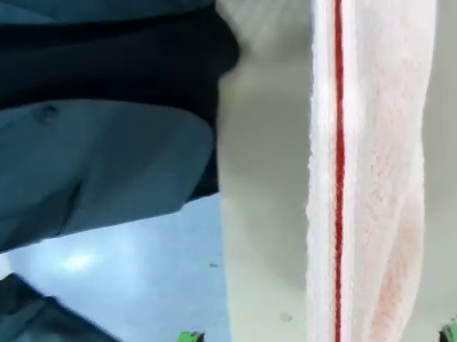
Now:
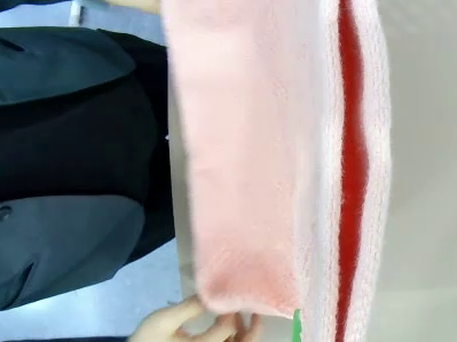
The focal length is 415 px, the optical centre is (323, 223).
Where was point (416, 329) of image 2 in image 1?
[446, 302]
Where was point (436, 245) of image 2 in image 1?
out of view
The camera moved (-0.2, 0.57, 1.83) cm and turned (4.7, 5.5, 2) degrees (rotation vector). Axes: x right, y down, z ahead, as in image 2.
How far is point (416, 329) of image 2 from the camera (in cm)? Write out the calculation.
In image 1: (446, 302)
Lens distortion: too large to triangulate
Depth by eye ≈ 50.1 cm
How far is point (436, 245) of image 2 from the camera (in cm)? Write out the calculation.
In image 1: out of view, so can't triangulate
Depth by eye ≈ 47.5 cm
